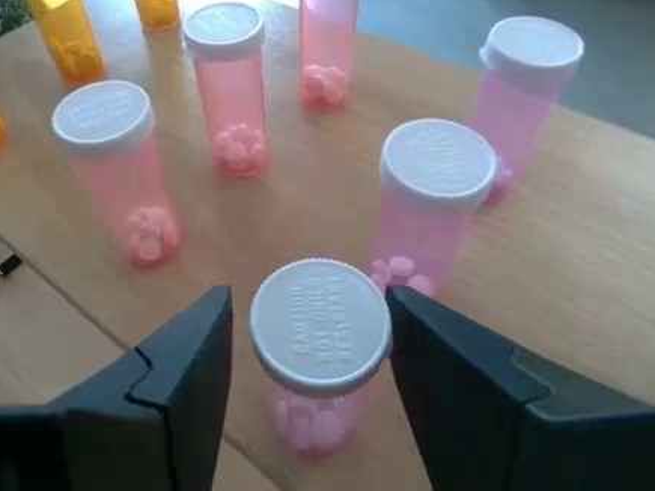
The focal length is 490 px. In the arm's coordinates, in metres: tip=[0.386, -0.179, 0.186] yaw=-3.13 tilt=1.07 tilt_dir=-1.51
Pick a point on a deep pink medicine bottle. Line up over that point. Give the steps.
Deep pink medicine bottle: at (316, 354)
Spot straight below the gripper: (317, 303)
Offset right in the image ≈ -0.001 m
Offset up in the image ≈ -0.019 m
Image right, in the arm's axes = (cos(yaw), sin(yaw)) = (cos(-3.13), sin(-3.13)) = (-1.000, -0.012)
Image up, in the arm's axes = (-sin(yaw), cos(yaw)) = (0.012, -1.000)
Move = offset right · image right + offset up · image up = -0.001 · (-1.000, -0.012) + (-0.019) · (0.012, -1.000) = (0.001, 0.019) m
Goal = tip + move = (0.386, -0.179) + (0.001, 0.019) = (0.387, -0.160) m
Length of the move = √(0.001² + 0.019²) = 0.019 m
Lined up to begin with (within 0.02 m)? 0.019 < 0.02, so yes
